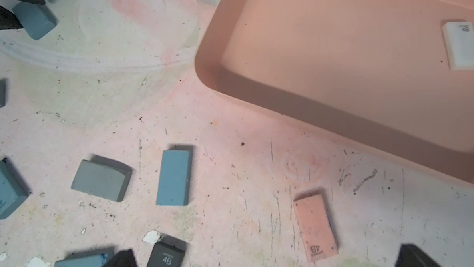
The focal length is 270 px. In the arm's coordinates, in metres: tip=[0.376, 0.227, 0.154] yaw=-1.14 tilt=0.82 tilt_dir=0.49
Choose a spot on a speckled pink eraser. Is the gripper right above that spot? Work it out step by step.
Speckled pink eraser: at (316, 234)
Spot straight below the gripper: (270, 230)
Error right in the picture ≈ 0.038 m
Error up in the picture ≈ -0.002 m
Picture right, in the arm's axes = (cos(yaw), sin(yaw)) = (cos(-1.14), sin(-1.14)) = (0.418, -0.909)
Picture up, in the arm's axes = (-sin(yaw), cos(yaw)) = (0.909, 0.418)
Move = error right × picture right + error up × picture up = 0.038 × (0.418, -0.909) + (-0.002) × (0.909, 0.418) = (0.014, -0.035) m
Target = tip + move = (0.376, 0.227) + (0.014, -0.035) = (0.390, 0.192) m
Length of the move = √(0.014² + (-0.035)²) = 0.038 m
Lined up (within 0.02 m)? 0.038 ≥ 0.02, so no
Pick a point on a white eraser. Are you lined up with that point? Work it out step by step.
White eraser: at (463, 49)
Spot straight below the gripper: (270, 230)
Error right in the picture ≈ 0.186 m
Error up in the picture ≈ 0.151 m
Picture right, in the arm's axes = (cos(yaw), sin(yaw)) = (cos(-1.14), sin(-1.14)) = (0.418, -0.909)
Picture up, in the arm's axes = (-sin(yaw), cos(yaw)) = (0.909, 0.418)
Move = error right × picture right + error up × picture up = 0.186 × (0.418, -0.909) + 0.151 × (0.909, 0.418) = (0.215, -0.106) m
Target = tip + move = (0.376, 0.227) + (0.215, -0.106) = (0.591, 0.121) m
Length of the move = √(0.215² + (-0.106)²) = 0.240 m
Lined up (within 0.02 m)? 0.240 ≥ 0.02, so no
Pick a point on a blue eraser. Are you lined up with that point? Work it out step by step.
Blue eraser: at (2, 191)
Spot straight below the gripper: (270, 230)
Error right in the picture ≈ -0.238 m
Error up in the picture ≈ 0.028 m
Picture right, in the arm's axes = (cos(yaw), sin(yaw)) = (cos(-1.14), sin(-1.14)) = (0.418, -0.909)
Picture up, in the arm's axes = (-sin(yaw), cos(yaw)) = (0.909, 0.418)
Move = error right × picture right + error up × picture up = -0.238 × (0.418, -0.909) + 0.028 × (0.909, 0.418) = (-0.074, 0.228) m
Target = tip + move = (0.376, 0.227) + (-0.074, 0.228) = (0.302, 0.455) m
Length of the move = √((-0.074)² + 0.228²) = 0.240 m
Lined up (within 0.02 m)? 0.240 ≥ 0.02, so no
